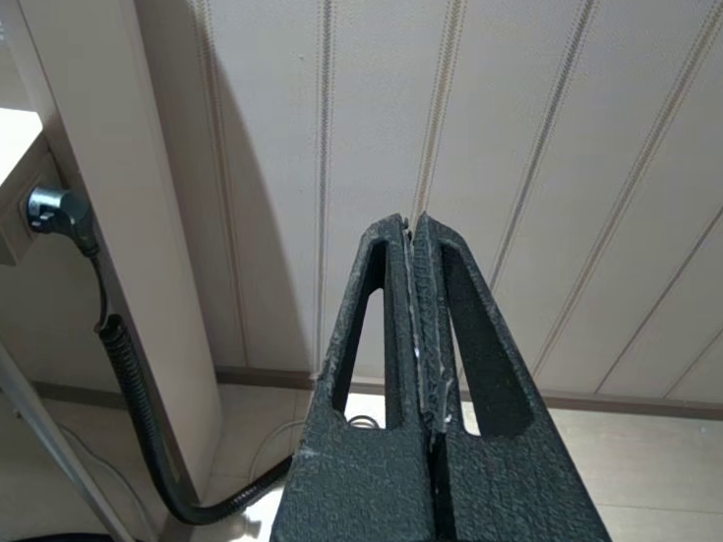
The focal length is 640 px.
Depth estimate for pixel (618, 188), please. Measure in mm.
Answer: Looks like 664 mm.
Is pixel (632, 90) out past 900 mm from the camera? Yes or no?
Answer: No
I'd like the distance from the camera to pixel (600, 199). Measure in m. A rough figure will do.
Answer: It's 0.68 m away.
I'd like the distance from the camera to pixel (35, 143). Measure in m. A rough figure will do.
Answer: Roughly 0.42 m from the viewpoint.
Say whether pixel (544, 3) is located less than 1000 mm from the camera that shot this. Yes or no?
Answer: Yes
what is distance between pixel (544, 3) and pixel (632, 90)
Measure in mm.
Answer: They're about 122 mm apart.
